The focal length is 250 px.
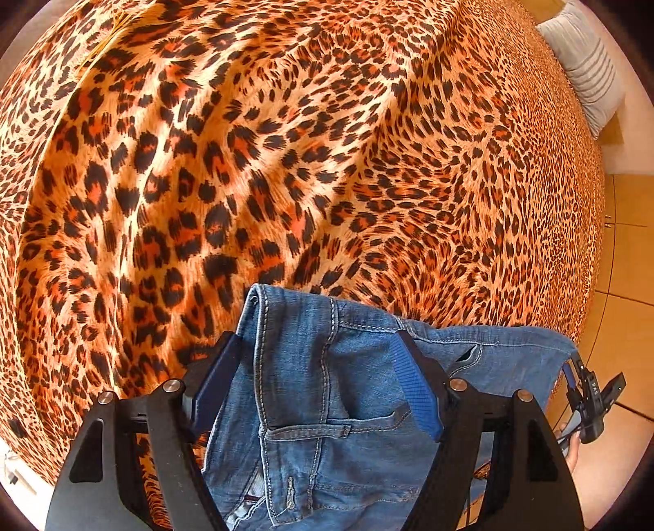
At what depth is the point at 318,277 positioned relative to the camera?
138mm

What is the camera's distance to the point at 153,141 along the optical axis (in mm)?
100

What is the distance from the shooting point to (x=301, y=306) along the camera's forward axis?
0.11 meters

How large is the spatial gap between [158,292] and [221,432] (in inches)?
3.30

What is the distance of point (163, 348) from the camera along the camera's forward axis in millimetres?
115

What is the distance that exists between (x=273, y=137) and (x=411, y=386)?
0.441 ft

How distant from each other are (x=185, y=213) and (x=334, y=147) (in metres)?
0.09

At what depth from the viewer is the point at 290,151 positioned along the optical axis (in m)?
0.12

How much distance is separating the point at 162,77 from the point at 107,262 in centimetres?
11.0

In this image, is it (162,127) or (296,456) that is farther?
(296,456)

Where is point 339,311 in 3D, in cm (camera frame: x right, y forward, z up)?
(1.1, 11.8, -2.0)

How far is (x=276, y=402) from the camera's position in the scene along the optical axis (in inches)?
4.47

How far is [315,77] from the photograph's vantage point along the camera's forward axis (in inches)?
4.73

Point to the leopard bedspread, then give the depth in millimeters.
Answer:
(285, 163), 123 millimeters

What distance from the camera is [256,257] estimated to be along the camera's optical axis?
12.5 cm

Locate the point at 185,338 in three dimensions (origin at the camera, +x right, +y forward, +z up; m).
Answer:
(-0.069, 0.118, -0.038)
